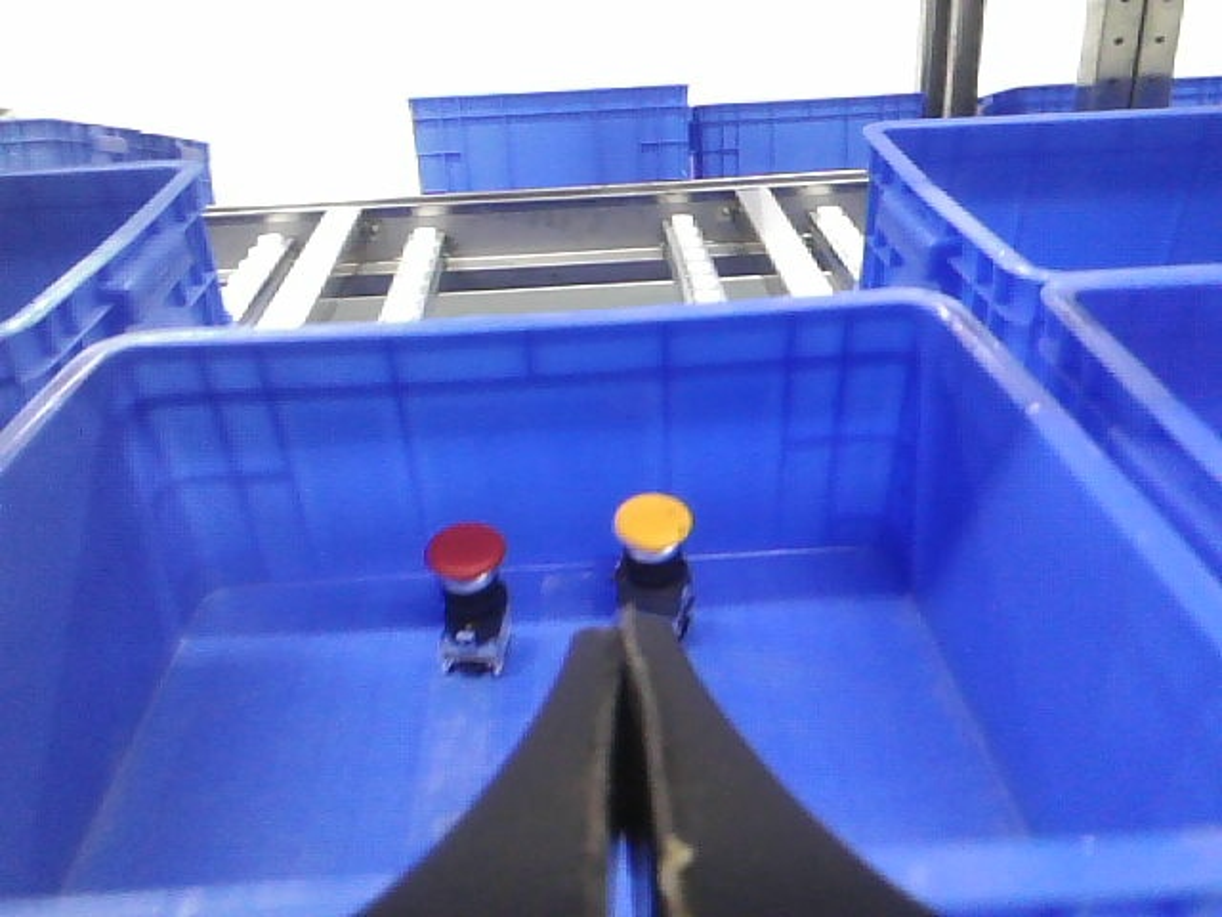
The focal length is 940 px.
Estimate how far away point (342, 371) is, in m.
0.478
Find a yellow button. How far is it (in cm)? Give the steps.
Location: (652, 520)
Opposite edges: (615, 522), (692, 522)
Span in pixels = 692 - 615 = 77 px
True span ~ 3.8 cm
Distance = focal length * true span / span in pixels = 940 * 3.8 / 77 = 46.4 cm
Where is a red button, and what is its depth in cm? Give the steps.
Location: (468, 549)
Opposite edges: (426, 551), (505, 551)
Span in pixels = 505 - 426 = 79 px
True span ~ 3.8 cm
Distance = focal length * true span / span in pixels = 940 * 3.8 / 79 = 45.2 cm
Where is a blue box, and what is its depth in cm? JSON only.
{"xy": [753, 138], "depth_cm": 185.1}
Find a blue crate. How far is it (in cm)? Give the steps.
Location: (592, 134)
Opposite edges: (417, 146), (685, 133)
Span in pixels = sqrt((685 - 417)**2 + (146 - 133)**2) = 268 px
True span ~ 42.1 cm
Distance = focal length * true span / span in pixels = 940 * 42.1 / 268 = 147.7 cm
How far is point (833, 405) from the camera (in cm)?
50.4
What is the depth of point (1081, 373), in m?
0.443
